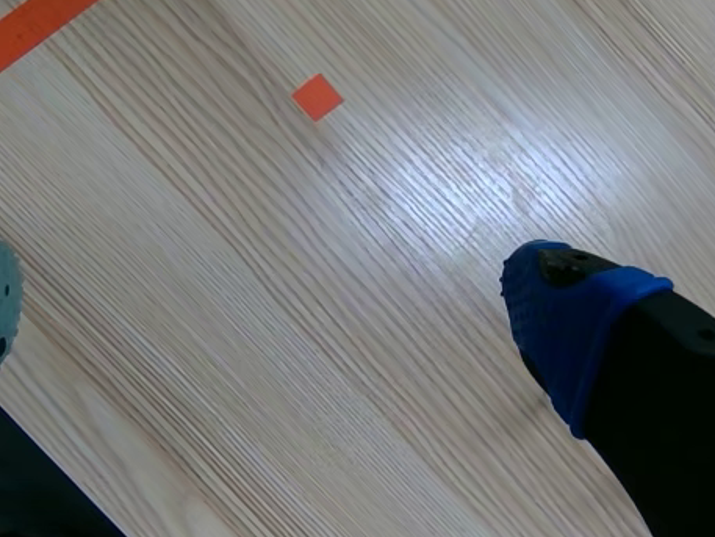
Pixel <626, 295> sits 8.9 cm from the camera.
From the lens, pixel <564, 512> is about 33.3 cm away.
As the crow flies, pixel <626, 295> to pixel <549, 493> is 27.6 cm.
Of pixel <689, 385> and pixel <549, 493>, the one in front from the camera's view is pixel <689, 385>.
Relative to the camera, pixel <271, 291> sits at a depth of 30.0 cm.
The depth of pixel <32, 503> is 43.1 cm.
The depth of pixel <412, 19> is 33.1 cm.
